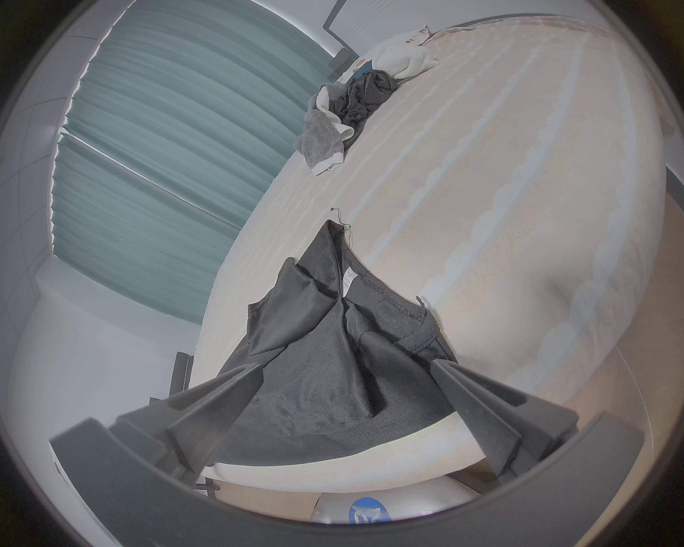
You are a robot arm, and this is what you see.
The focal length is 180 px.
I'd like the distance from the camera to the spot at pixel [263, 283].
1: 18cm
2: 76cm
3: 37cm
3
What's the camera's distance to the spot at pixel [242, 260]?
1: 19cm
2: 68cm
3: 36cm
2
What distance separates the spot at pixel [203, 208] from the camera?
1: 200cm
2: 289cm
3: 138cm
4: 418cm
3
Need depth of the spot at pixel [365, 188] from the camera.
1: 23cm
2: 6cm
3: 12cm
1
what is distance of the spot at pixel [425, 355] to the camera
1: 6cm
2: 10cm
2
Please report the distance between the lens and the spot at pixel [200, 263].
1: 169cm
2: 362cm
1
Quick one: depth of the spot at pixel [262, 124]?
1: 115cm
2: 193cm
3: 41cm
4: 68cm
1
